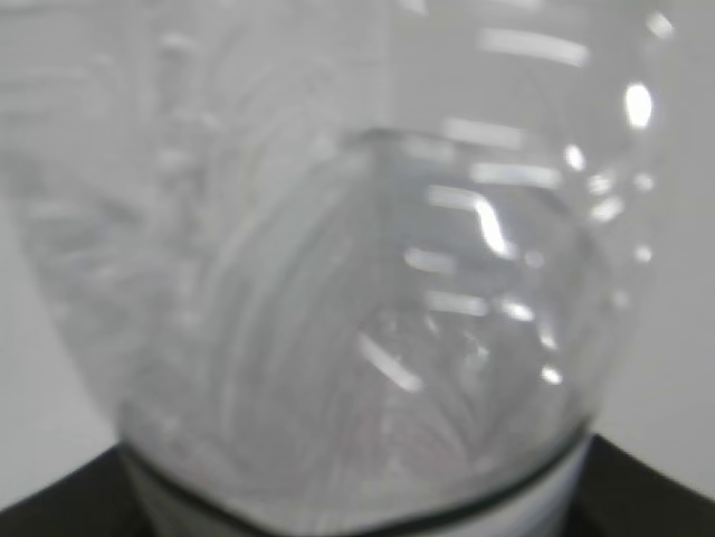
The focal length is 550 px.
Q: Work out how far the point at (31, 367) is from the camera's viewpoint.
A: ~0.256 meters
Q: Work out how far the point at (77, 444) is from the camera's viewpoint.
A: ~0.289 meters
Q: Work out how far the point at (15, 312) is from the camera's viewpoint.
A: ~0.244 meters
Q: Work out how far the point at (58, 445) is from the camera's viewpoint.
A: ~0.275 meters
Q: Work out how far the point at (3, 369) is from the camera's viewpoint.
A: ~0.240 meters
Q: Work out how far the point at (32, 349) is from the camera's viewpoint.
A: ~0.256 meters
